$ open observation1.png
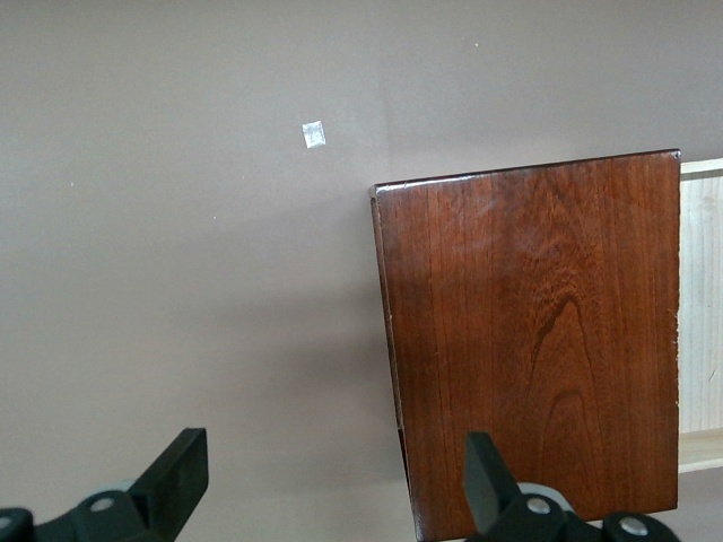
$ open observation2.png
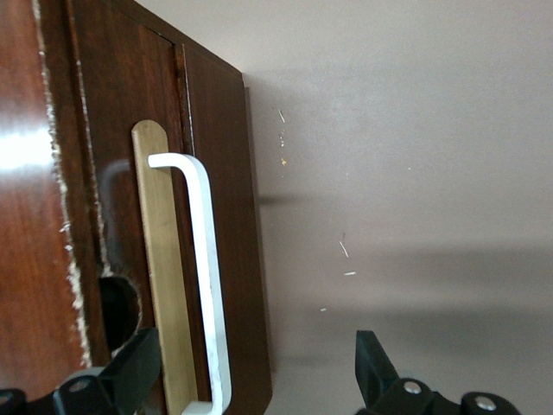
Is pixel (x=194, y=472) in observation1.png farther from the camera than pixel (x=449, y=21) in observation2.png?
No

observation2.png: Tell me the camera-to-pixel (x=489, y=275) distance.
28.4 cm

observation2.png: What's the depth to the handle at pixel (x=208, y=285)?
18.7 cm

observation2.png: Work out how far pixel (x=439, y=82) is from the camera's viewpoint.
27.9 cm

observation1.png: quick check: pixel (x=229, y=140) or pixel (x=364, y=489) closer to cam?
Pixel (x=229, y=140)

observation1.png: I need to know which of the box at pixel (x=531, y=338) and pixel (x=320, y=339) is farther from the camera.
Pixel (x=320, y=339)

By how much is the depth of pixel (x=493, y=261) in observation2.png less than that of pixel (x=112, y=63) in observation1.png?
23.9 cm

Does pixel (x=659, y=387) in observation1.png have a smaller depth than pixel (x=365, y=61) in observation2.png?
No

